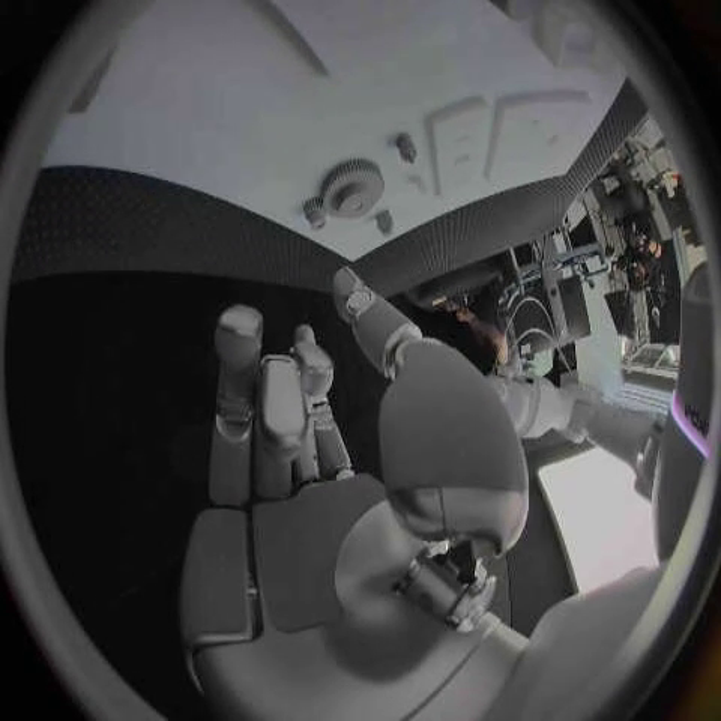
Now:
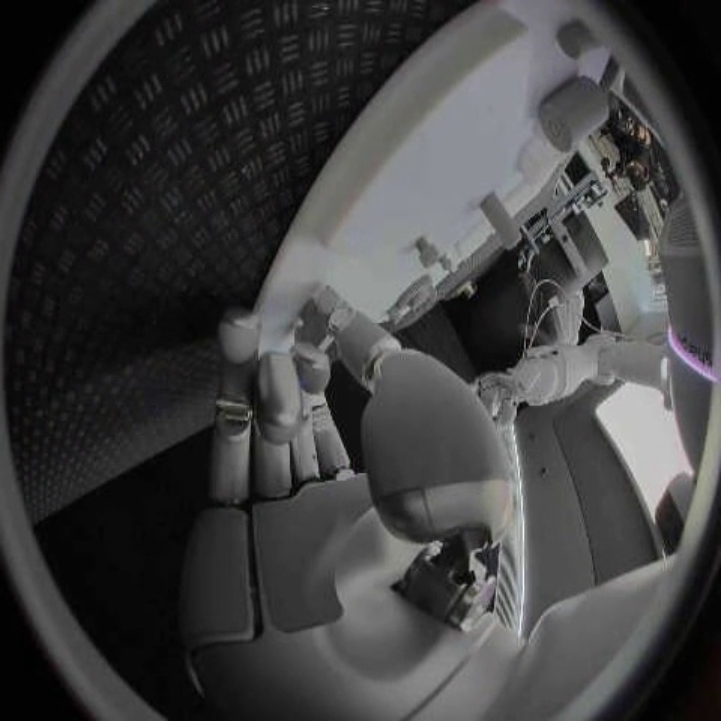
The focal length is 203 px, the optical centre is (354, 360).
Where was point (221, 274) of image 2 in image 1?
moved
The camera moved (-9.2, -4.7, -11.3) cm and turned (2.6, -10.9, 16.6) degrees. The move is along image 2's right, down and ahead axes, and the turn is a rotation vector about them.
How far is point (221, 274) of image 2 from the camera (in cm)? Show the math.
Same point in image 1: it moved, so can't triangulate
Depth by eye ≈ 7.3 cm
